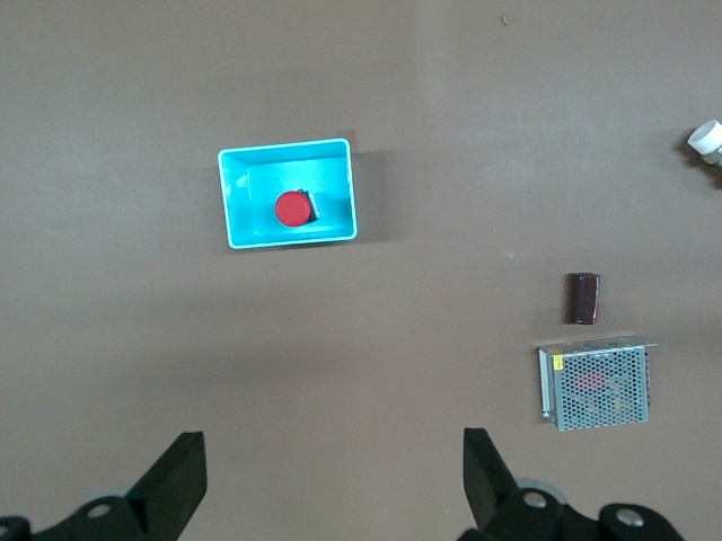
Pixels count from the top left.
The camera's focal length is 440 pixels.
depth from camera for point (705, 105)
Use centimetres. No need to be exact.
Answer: That's 51 centimetres.
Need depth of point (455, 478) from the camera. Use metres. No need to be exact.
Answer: I'd estimate 0.59 metres.
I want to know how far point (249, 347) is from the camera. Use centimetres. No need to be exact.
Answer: Around 58 centimetres.
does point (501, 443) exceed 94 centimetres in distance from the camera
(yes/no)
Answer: No.
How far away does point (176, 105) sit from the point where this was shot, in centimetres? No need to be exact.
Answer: Approximately 54 centimetres.
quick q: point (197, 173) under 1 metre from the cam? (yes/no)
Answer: Yes.
